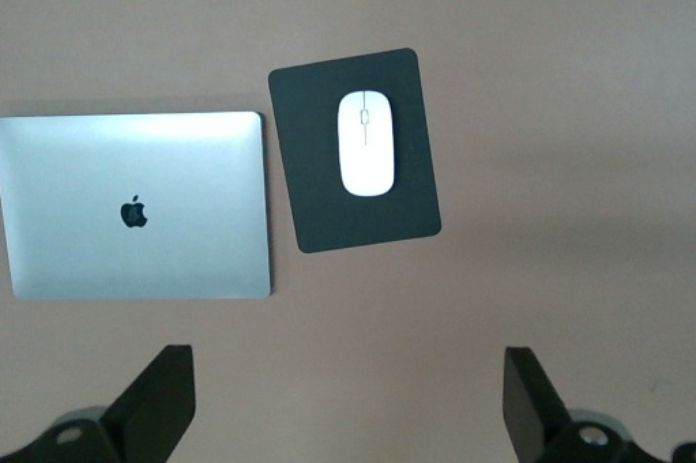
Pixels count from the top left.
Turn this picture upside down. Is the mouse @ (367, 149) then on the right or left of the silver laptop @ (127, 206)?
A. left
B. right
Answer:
A
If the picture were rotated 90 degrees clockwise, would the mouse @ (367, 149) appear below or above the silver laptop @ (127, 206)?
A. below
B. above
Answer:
A
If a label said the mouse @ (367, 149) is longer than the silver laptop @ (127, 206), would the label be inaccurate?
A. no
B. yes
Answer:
B
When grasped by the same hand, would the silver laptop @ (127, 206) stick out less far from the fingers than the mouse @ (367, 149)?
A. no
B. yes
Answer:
A
